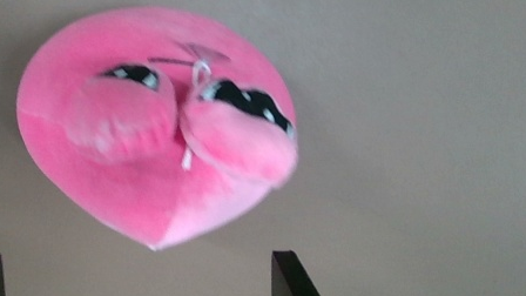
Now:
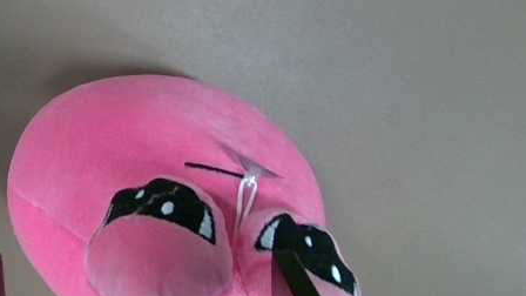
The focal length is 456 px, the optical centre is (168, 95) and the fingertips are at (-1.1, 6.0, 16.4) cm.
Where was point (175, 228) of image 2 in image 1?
[123, 81]
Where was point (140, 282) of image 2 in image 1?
[94, 115]
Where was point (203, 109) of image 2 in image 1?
[166, 22]
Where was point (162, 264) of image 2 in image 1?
[111, 102]
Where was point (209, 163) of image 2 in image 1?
[168, 57]
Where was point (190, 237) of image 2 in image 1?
[135, 85]
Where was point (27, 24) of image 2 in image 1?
out of view
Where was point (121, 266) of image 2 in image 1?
[82, 110]
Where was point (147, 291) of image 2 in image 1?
[99, 119]
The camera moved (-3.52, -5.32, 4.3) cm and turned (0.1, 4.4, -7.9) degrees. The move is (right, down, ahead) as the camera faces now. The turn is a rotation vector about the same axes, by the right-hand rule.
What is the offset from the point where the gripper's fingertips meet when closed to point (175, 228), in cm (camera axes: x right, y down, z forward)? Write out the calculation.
Same point in image 1: (123, 81)
Lens distortion: small
With the camera's turn undone = (123, 81) rotated by (-0.1, -4.4, 7.9) degrees = (90, 73)
Shift in y = 73 − 228 = -155 px
Pixels from centre = 73 − 95 = -22 px
Depth = (focal length × move down − pixels from centre × move ahead) / shift = (456 × (-5.32) − (-22) × 4.3) / (-155) = (-2425.92 − (-94.6)) / (-155) = -2331.32 / (-155) = 15.0 cm
Right of the camera = (x − centre x) × depth / focal length = (175 − 168) × 15.0 / 456 = 0.2 cm
Down from the camera = (y − centre y) × depth / focal length = (228 − 95) × 15.0 / 456 = 4.4 cm
From the fingertips = (right, down, depth) − fingertips = (0.2, 4.4, 15.0) − (-1.1, 6.0, 16.4) = (1.3, -1.6, -1.4) cm
Between the fingers? maybe
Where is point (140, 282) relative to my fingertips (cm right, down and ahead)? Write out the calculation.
Same point in image 1: (94, 115)
Lens distortion: small
With the camera's turn undone = (94, 115) rotated by (-0.1, -4.4, 7.9) degrees = (55, 103)
Shift in y = 103 − 282 = -179 px
Pixels from centre = 103 − 95 = 8 px
Depth = (focal length × move down − pixels from centre × move ahead) / shift = (456 × (-5.32) − 8 × 4.3) / (-179) = (-2425.92 − 34.4) / (-179) = -2460.32 / (-179) = 13.7 cm
Right of the camera = (x − centre x) × depth / focal length = (140 − 168) × 13.7 / 456 = -0.8 cm
Down from the camera = (y − centre y) × depth / focal length = (282 − 95) × 13.7 / 456 = 5.6 cm
From the fingertips = (right, down, depth) − fingertips = (-0.8, 5.6, 13.7) − (-1.1, 6.0, 16.4) = (0.3, -0.4, -2.7) cm
Between the fingers? maybe
